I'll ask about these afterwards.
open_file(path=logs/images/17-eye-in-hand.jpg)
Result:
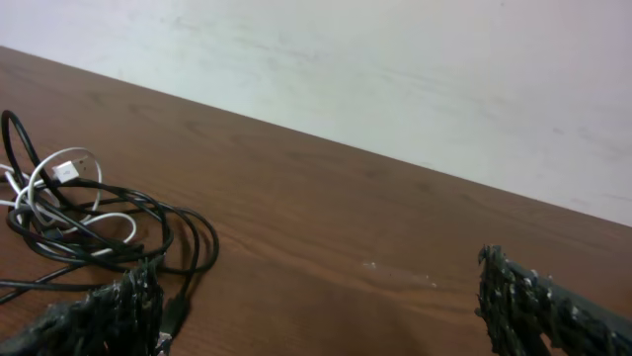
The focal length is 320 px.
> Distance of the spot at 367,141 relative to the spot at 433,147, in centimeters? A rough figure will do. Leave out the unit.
13
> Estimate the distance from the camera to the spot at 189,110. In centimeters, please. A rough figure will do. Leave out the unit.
62
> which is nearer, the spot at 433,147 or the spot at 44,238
spot at 44,238
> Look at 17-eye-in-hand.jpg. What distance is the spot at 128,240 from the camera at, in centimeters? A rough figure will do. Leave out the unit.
31
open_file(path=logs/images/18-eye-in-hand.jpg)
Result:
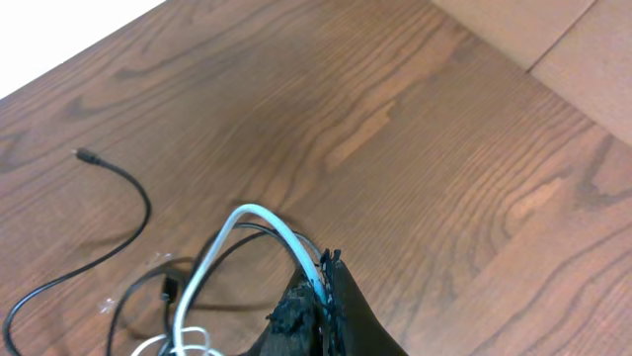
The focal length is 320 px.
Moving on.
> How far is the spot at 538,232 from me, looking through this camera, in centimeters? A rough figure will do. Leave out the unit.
34
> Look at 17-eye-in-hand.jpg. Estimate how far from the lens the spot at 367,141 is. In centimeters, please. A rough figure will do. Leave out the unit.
62
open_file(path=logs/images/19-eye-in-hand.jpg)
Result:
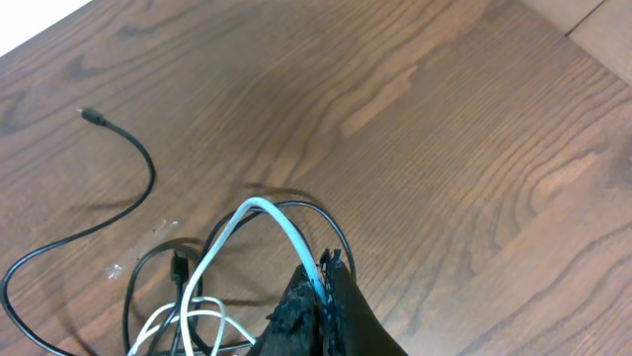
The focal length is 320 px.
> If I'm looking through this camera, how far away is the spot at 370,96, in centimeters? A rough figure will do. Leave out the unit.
36
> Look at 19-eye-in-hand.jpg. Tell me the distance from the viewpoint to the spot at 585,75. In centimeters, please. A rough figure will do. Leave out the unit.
36
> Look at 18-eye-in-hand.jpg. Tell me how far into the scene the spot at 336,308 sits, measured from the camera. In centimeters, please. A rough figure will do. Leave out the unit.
7
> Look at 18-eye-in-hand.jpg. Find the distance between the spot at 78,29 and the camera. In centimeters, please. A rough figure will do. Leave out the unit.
41
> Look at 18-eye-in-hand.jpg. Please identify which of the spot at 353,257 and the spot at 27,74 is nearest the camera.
spot at 353,257
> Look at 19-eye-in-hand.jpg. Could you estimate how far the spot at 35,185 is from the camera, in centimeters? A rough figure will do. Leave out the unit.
34
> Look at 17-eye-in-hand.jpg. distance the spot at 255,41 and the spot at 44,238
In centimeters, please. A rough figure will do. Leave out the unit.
45
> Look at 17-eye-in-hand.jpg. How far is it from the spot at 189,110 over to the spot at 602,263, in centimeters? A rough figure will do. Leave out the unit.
72
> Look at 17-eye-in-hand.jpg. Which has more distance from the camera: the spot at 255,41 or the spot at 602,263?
spot at 255,41
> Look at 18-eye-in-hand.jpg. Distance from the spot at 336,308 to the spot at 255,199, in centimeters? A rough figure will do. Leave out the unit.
29
